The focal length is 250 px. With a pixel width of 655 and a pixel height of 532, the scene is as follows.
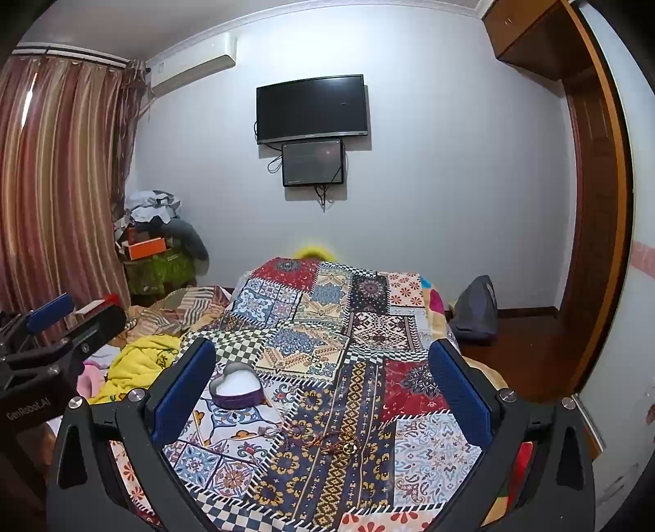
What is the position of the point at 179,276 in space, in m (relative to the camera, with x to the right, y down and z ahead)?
(-1.064, 0.044, 1.723)

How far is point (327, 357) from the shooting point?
0.512 meters

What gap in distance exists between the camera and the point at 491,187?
1.364m

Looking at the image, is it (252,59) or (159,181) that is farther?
(159,181)

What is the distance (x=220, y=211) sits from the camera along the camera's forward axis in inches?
69.95

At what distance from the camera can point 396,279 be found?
974mm

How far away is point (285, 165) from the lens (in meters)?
1.525

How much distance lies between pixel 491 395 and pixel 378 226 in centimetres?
161.4

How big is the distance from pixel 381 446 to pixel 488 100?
201.1 cm

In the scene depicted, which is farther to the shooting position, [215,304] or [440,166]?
[440,166]

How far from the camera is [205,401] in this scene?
0.390 m

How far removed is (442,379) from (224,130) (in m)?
1.988

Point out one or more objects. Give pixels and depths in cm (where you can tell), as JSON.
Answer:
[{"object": "dark bag", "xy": [475, 307], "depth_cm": 139.4}, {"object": "bracelets", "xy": [328, 444]}, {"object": "heart-shaped box", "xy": [236, 388], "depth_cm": 41.1}]

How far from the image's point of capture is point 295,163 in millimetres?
1510

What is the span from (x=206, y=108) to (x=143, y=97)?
90.3 cm

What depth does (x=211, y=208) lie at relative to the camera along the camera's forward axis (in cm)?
178.1

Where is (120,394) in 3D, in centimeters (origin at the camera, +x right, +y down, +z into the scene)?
(-49.5, 31.0, 42.8)

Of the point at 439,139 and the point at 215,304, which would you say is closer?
the point at 215,304
